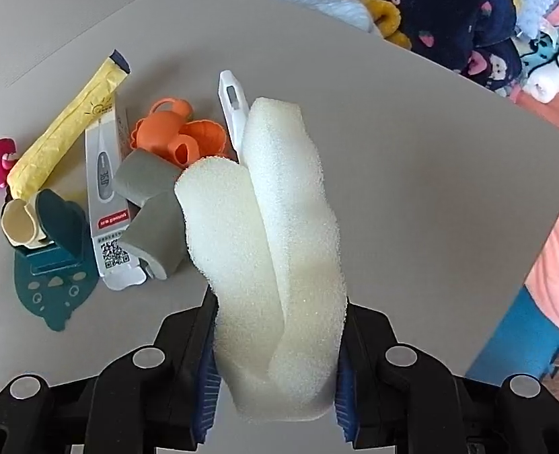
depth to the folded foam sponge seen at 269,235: 9.8 cm
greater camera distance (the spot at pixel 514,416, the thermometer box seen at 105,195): The thermometer box seen at 105,195
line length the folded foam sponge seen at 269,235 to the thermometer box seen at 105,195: 18.1 cm
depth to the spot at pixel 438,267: 21.9 cm
